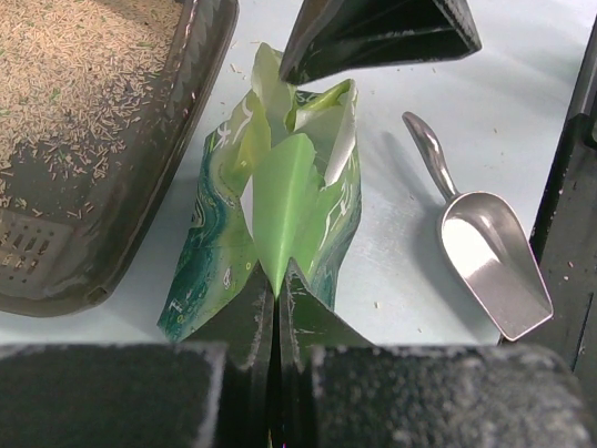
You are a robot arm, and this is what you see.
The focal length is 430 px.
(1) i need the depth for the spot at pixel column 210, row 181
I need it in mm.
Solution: 281 millimeters
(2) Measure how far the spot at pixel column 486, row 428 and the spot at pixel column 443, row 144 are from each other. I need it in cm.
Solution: 46.0 centimeters
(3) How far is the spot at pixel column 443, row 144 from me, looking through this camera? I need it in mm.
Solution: 462 millimeters
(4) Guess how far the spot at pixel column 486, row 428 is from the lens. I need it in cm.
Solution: 3.5 centimeters
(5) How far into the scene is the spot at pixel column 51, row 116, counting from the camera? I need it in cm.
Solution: 40.5 centimeters
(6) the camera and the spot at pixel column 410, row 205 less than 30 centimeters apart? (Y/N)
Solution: N
